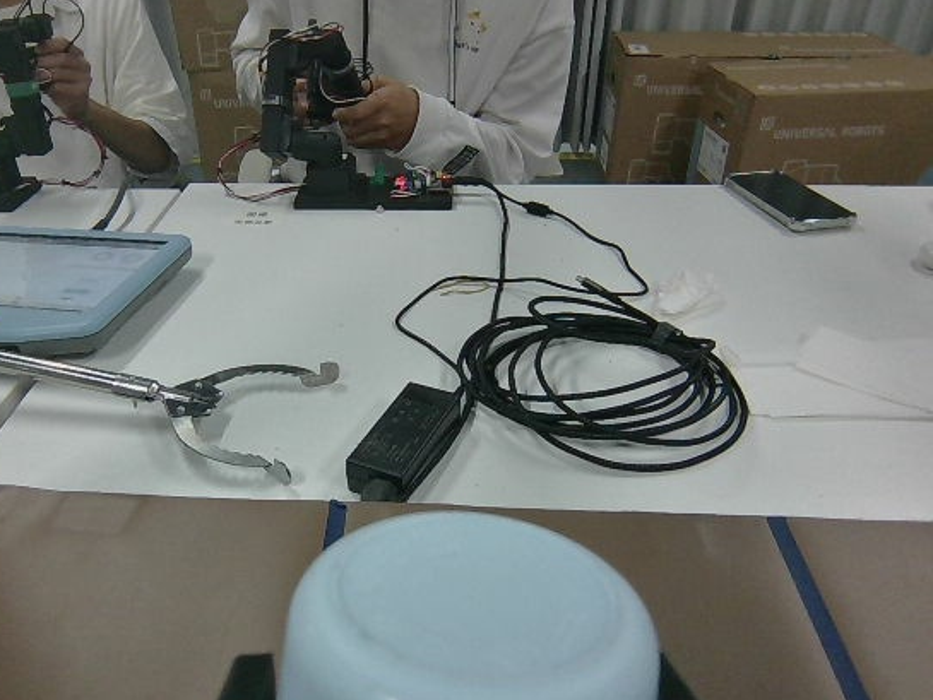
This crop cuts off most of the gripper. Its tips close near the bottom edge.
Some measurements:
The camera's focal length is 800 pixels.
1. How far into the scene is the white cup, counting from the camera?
11.9 centimeters
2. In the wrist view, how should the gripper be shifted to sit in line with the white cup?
right: 0.1 centimeters, up: 2.4 centimeters
